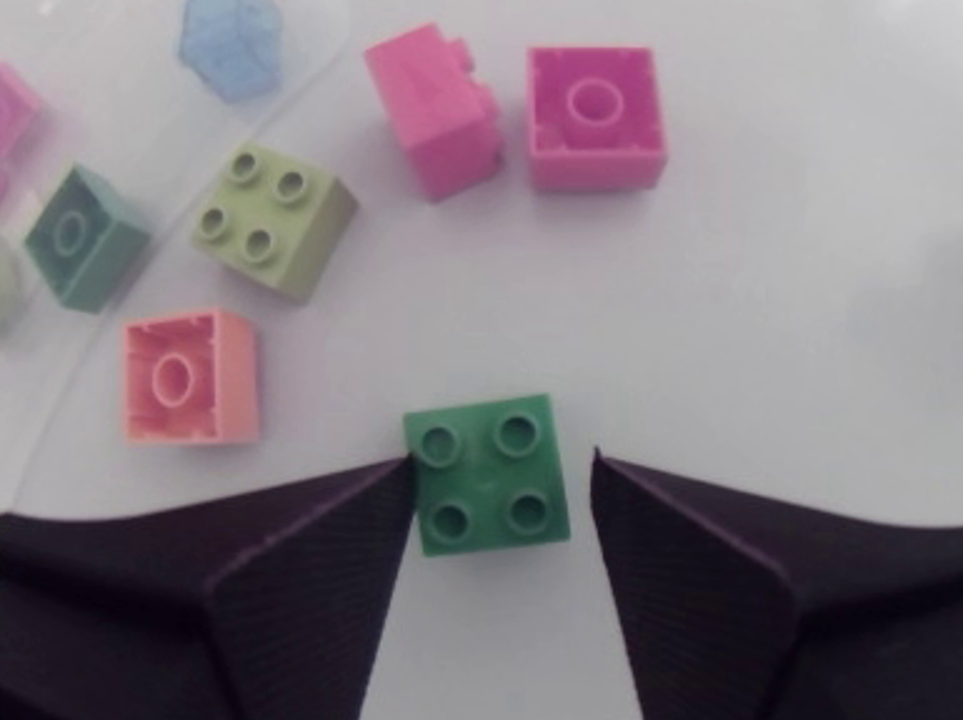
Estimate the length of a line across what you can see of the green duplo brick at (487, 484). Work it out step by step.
Actual size ≈ 3.1 cm
Endpoints: (476, 402), (496, 549)
Size in the image = √((496 - 476)² + (549 - 402)²) = 148 px
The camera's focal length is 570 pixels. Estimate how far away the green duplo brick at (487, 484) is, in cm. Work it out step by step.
Distance = focal length × actual size / size in the image = 570 × 3.1 / 148 = 11.9 cm
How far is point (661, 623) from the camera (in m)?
0.07
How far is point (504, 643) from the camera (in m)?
0.12
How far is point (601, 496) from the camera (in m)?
0.10
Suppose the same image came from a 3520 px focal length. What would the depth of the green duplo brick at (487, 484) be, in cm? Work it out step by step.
Distance = focal length × actual size / size in the image = 3520 × 3.1 / 148 = 73.7 cm
